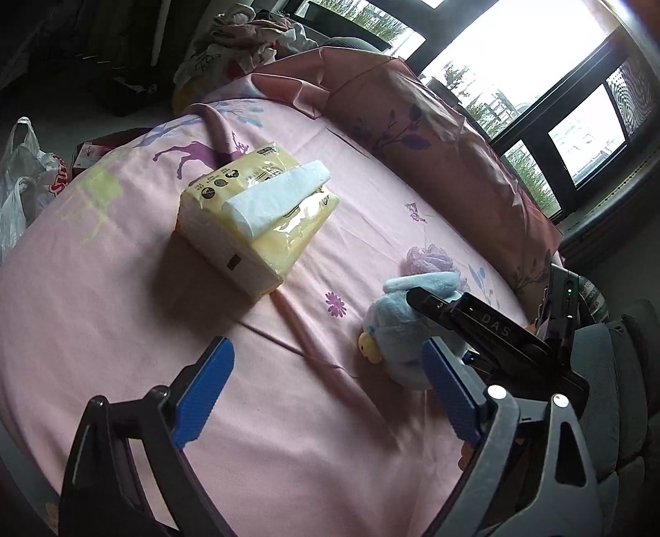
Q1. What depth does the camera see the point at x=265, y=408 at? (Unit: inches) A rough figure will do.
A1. Approximately 6 inches.

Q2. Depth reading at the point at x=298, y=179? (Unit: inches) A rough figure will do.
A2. Approximately 7 inches.

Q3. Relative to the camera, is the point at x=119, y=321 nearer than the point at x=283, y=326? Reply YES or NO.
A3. YES.

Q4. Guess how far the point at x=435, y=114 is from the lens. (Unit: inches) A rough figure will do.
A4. Approximately 18 inches.

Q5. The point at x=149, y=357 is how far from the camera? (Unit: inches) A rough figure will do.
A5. Approximately 5 inches.

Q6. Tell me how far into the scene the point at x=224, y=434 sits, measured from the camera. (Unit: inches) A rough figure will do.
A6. Approximately 5 inches.

